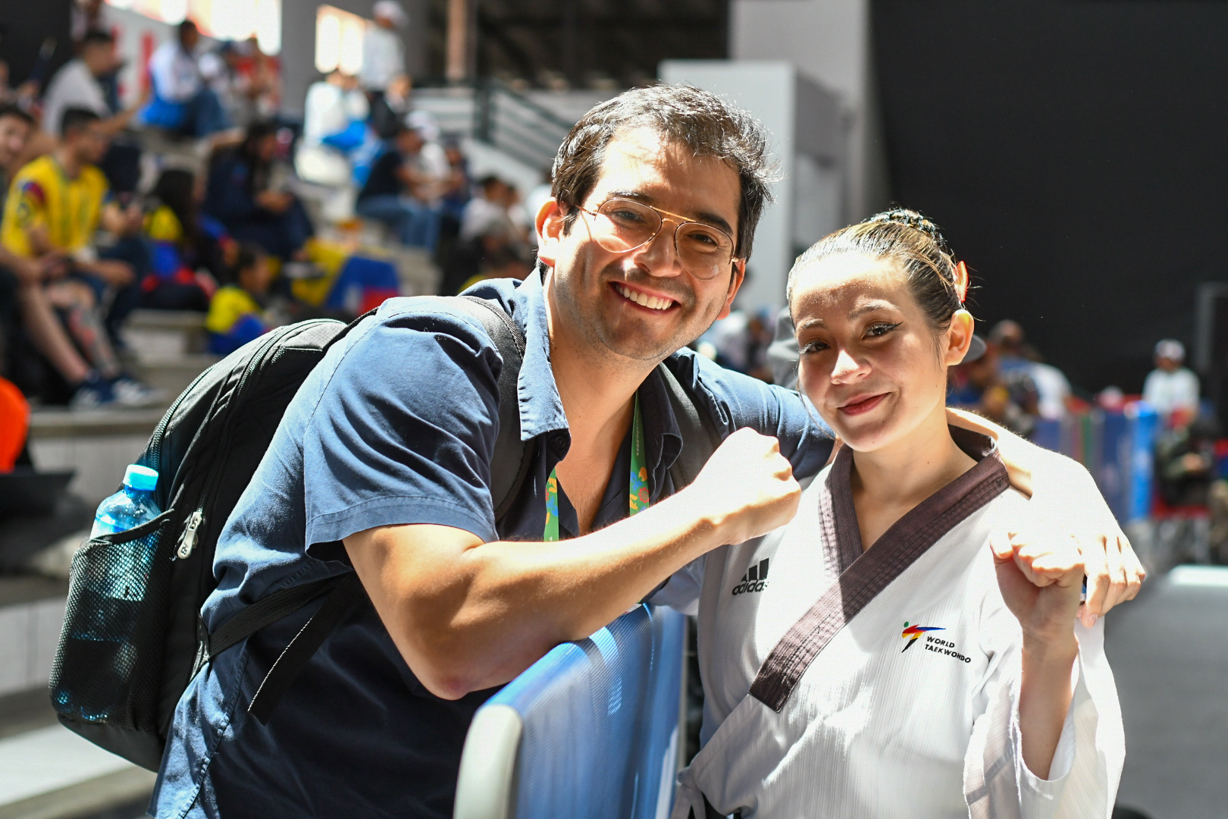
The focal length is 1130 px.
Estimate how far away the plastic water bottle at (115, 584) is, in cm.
148.6
